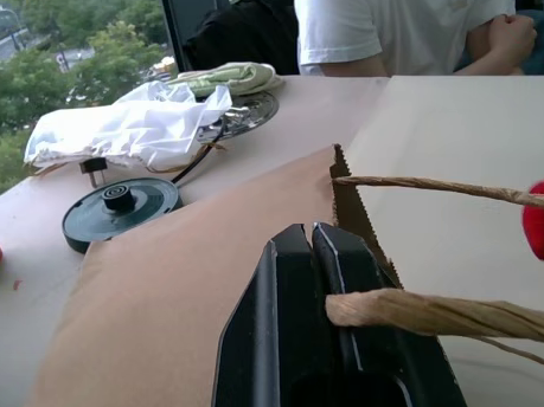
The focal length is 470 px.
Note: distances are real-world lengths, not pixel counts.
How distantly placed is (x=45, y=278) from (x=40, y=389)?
0.859 ft

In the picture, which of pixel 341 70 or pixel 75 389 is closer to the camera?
pixel 75 389

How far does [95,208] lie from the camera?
447 mm

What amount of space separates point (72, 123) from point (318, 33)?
46.1 cm

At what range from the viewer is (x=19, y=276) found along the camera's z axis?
408mm

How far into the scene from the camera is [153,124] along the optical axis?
1.791ft

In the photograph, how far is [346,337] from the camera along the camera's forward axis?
0.060 metres

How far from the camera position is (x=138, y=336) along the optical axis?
6.60 inches

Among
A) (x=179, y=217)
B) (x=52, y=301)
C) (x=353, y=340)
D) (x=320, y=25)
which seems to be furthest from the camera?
(x=320, y=25)

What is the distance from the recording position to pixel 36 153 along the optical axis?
569mm

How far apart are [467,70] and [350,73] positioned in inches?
9.20

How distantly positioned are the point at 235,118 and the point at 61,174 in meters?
0.229

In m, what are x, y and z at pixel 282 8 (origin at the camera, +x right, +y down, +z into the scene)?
(0.023, -0.431, 1.041)

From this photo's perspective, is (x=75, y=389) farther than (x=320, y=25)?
No

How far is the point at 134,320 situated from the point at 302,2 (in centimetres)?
80.3

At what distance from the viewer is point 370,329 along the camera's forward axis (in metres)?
0.060

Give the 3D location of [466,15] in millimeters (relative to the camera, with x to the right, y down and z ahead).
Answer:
(378, -365, 911)

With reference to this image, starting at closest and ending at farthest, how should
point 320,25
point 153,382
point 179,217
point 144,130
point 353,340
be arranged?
point 353,340 < point 153,382 < point 179,217 < point 144,130 < point 320,25

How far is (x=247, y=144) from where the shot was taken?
570mm

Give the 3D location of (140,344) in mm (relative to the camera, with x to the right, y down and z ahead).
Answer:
(-47, 50, 164)

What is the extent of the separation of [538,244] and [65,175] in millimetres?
512

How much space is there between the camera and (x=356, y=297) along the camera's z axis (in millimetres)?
63

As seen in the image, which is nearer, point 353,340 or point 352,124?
point 353,340
